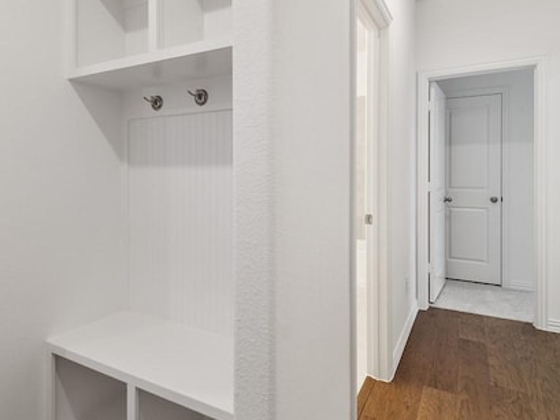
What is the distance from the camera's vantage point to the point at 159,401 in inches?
56.6

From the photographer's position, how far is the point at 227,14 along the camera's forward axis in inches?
58.0

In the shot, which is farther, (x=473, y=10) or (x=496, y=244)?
(x=496, y=244)

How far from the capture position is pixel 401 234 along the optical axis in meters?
2.57

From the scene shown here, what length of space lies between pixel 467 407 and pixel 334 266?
137 centimetres

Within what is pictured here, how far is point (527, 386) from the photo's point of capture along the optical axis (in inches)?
89.1

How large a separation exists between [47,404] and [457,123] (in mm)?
4422

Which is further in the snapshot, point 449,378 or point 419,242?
point 419,242

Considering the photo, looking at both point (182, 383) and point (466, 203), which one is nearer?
point (182, 383)

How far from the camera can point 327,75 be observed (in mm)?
1194

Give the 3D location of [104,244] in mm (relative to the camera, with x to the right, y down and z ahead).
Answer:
(-861, 165, 1740)

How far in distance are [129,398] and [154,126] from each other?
1151mm

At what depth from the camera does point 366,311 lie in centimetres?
233

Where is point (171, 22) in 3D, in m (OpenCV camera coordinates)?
(-0.43, -0.74, 1.37)

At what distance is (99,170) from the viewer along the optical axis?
1690mm

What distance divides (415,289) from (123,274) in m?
2.43

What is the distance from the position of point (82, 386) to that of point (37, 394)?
0.63 ft

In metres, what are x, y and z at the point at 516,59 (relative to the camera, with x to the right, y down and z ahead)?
(1.83, -1.18, 2.96)

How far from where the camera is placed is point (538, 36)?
2907mm

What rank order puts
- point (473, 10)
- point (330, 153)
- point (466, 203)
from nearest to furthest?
point (330, 153) → point (473, 10) → point (466, 203)

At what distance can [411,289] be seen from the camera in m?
3.09

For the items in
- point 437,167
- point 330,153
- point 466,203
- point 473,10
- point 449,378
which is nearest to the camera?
point 330,153

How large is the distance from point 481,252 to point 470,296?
0.65 m
